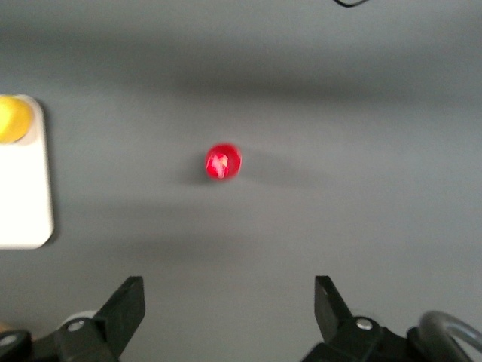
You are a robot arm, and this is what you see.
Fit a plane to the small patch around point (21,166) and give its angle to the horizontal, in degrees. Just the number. 0
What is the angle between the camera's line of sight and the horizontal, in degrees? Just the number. 82
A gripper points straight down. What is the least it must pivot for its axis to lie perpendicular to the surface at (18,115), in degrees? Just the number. 77
